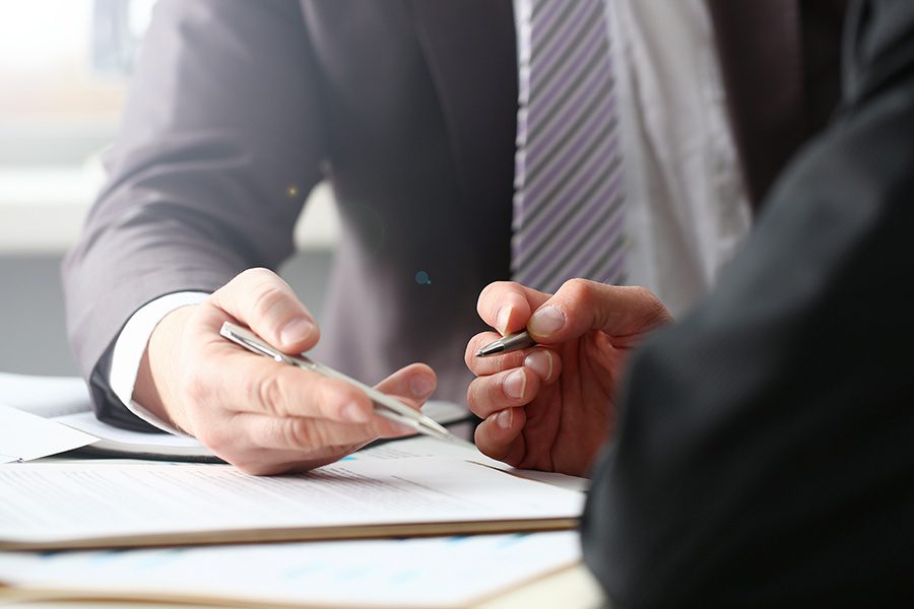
[request] Relative to the silver pen located at x=325, y=370, how far back does the white shirt cuff located at x=138, y=346 sit? Tell me briefly.
[reply] Just about 0.16m.
[request] I need to know which is nearer the camera, point x=622, y=146 or point x=803, y=329. Answer in a sentence.
[reply] The nearer one is point x=803, y=329.
[request] Which one is more distant from the lens: point x=449, y=111 or point x=583, y=461? Answer in a sentence.
[reply] Point x=449, y=111 is deeper.
